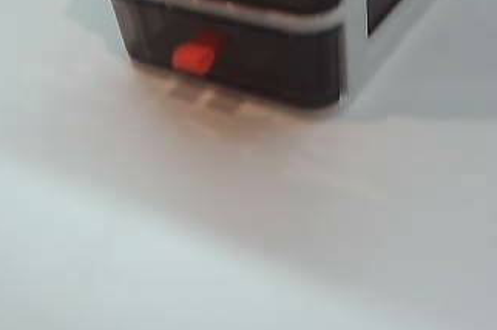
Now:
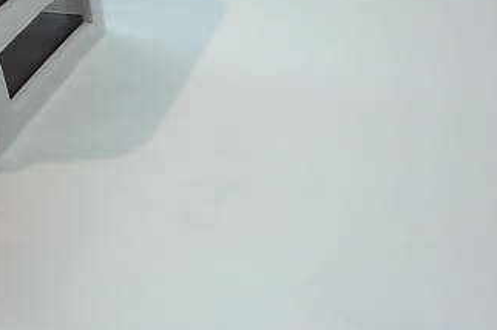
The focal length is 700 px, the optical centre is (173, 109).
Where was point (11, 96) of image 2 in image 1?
[368, 39]
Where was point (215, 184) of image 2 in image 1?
out of view
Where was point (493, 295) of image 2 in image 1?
out of view
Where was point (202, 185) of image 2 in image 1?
out of view
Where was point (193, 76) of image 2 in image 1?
out of view
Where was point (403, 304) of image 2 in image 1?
out of view
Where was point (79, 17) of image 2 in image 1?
out of view
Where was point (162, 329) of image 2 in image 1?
out of view
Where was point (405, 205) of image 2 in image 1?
out of view
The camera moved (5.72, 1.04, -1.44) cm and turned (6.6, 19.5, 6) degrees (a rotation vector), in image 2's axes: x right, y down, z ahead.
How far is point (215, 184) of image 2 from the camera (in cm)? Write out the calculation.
In image 1: out of view, so can't triangulate
Estimated depth: about 32.3 cm
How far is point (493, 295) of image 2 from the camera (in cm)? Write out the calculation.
In image 1: out of view, so can't triangulate
Estimated depth: about 25.8 cm
